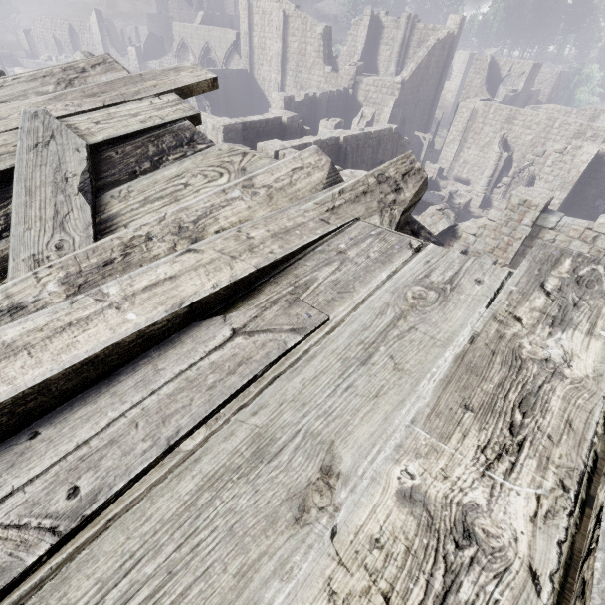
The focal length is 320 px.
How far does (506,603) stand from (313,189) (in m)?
3.07

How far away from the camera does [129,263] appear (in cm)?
237

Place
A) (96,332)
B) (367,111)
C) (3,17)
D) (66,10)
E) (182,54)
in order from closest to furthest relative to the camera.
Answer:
(96,332) → (367,111) → (182,54) → (3,17) → (66,10)

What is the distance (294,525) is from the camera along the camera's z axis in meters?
1.07

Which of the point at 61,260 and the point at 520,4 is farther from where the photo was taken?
the point at 520,4

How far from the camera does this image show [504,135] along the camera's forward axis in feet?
81.0

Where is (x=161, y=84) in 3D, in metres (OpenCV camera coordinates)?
(-1.71, -2.65, 3.85)

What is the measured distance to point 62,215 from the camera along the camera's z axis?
2.52 meters

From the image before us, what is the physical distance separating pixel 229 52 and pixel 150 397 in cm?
4784

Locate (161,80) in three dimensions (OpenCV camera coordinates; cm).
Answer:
(-173, -273, 390)

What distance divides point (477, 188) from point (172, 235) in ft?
97.7

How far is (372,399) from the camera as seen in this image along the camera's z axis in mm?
1408

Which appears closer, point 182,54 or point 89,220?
point 89,220

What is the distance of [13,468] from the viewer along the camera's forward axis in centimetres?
121

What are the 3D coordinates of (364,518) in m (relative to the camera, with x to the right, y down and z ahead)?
(0.21, 0.72, 1.06)

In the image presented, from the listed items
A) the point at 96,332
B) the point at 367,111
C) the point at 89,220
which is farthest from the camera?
the point at 367,111

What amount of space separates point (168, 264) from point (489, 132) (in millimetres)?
34020

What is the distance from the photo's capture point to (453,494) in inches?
43.2

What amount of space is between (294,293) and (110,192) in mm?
2089

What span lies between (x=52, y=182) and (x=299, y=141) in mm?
15094

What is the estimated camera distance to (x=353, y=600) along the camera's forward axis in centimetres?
91

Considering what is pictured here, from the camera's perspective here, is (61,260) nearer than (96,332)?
No

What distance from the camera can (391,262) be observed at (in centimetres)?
218
